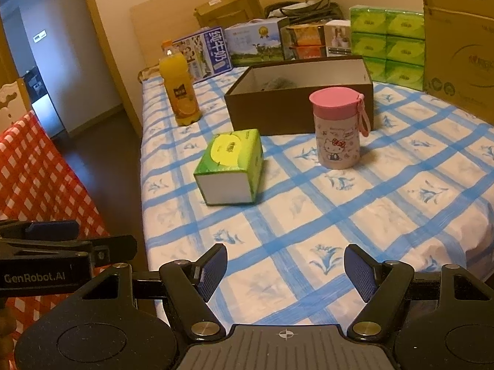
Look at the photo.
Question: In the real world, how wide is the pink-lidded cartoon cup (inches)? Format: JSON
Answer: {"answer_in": 4.0}

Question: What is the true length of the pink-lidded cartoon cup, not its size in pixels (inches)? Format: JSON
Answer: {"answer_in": 6.3}

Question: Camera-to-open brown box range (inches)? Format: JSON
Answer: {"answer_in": 23.2}

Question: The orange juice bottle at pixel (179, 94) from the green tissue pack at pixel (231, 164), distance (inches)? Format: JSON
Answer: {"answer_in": 17.5}

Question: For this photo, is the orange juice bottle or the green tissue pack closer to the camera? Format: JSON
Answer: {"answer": "green tissue pack"}

